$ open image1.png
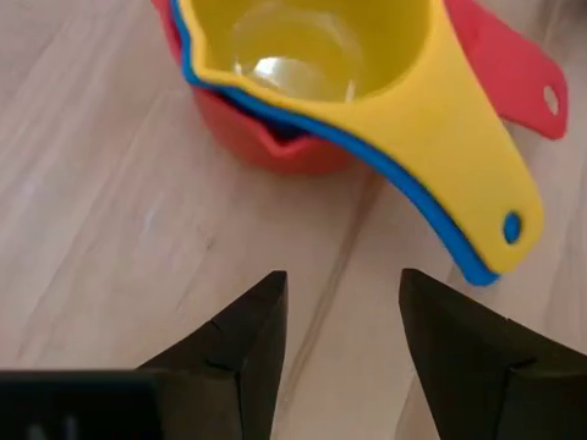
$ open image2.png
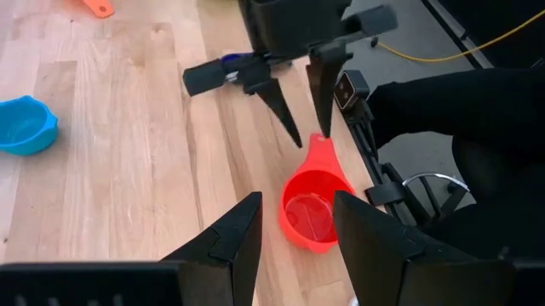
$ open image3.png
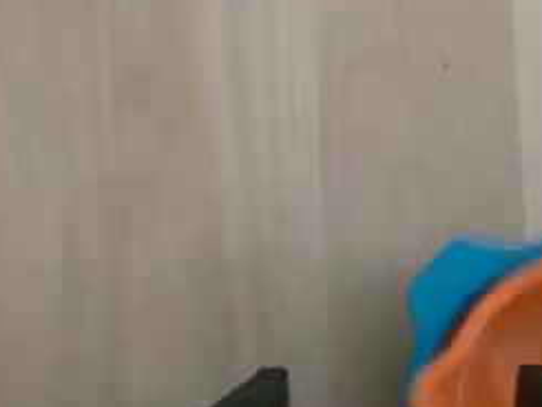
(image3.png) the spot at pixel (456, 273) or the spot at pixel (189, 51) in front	The spot at pixel (456, 273)
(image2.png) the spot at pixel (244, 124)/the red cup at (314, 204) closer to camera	The red cup at (314, 204)
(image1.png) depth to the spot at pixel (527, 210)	11.5 centimetres
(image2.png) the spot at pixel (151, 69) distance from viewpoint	41.2 centimetres
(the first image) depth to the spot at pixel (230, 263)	15.4 centimetres
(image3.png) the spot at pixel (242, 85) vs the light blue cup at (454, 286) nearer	The light blue cup at (454, 286)
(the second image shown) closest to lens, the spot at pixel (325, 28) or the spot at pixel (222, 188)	The spot at pixel (325, 28)
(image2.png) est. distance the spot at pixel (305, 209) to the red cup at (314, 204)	1.3 centimetres
